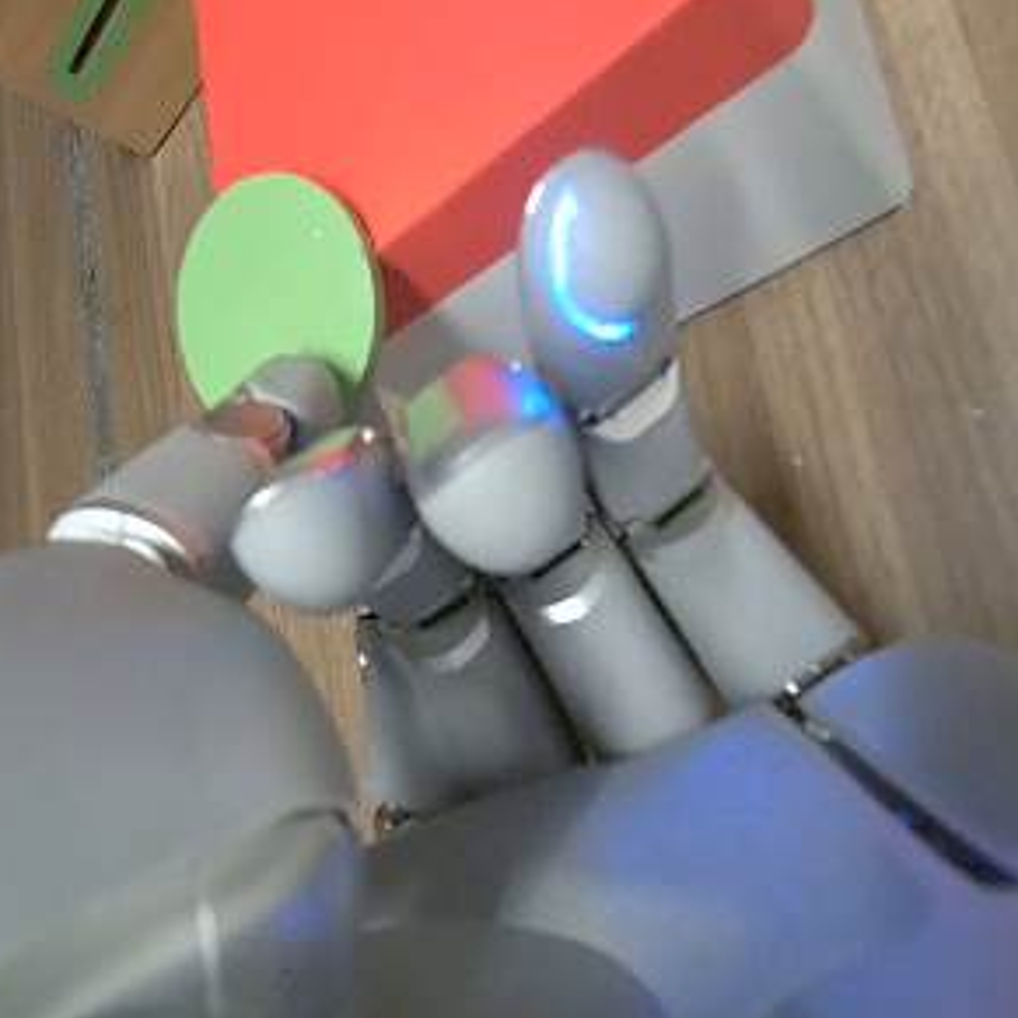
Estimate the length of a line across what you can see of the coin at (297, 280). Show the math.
Physical span ≈ 3.6 cm
Opposite edges: (175, 296), (377, 271)
Span in pixels = √((377 − 175)² + (296 − 271)²) = 204 px
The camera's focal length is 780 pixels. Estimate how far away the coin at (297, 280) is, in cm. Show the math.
Distance from the camera = focal length × physical span / span in pixels = 780 × 3.6 / 204 = 13.8 cm
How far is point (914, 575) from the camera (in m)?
0.150
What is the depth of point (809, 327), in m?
0.165
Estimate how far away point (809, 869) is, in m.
0.064
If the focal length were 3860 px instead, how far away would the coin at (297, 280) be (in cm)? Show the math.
Distance from the camera = focal length × physical span / span in pixels = 3860 × 3.6 / 204 = 68.1 cm
